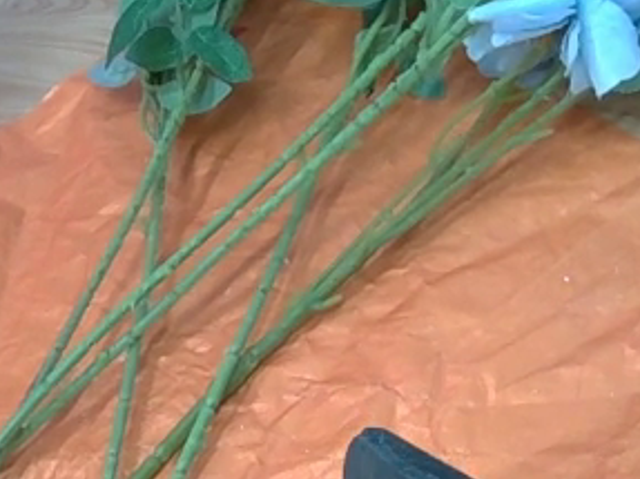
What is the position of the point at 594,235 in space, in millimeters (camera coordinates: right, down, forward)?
(91, 0, 358)

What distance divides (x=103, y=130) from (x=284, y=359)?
0.565 ft

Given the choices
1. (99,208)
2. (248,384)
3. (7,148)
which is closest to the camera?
(248,384)

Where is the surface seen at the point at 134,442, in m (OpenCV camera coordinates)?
(-0.067, 0.074, 0.343)

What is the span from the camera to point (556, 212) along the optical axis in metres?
0.367

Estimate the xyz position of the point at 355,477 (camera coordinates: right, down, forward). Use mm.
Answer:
(5, 35, 142)

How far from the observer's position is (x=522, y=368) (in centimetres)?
32.9

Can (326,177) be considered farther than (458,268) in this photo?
Yes

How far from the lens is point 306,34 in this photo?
0.471 m

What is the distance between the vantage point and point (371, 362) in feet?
1.125

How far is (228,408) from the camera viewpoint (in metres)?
0.342

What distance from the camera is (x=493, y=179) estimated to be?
383 mm

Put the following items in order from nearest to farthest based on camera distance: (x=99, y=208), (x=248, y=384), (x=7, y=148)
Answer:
(x=248, y=384) < (x=99, y=208) < (x=7, y=148)

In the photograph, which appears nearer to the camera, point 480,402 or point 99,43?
point 480,402

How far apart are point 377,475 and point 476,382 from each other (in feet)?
0.667

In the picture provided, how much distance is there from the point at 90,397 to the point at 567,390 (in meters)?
0.169

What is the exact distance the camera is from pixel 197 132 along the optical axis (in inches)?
17.55

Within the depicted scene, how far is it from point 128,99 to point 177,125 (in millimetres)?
74

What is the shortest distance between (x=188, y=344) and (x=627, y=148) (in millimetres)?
172

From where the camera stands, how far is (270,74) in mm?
460

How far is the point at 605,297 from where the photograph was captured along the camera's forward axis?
0.340m

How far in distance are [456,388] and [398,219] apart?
2.75 inches

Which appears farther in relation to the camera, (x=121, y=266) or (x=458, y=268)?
(x=121, y=266)
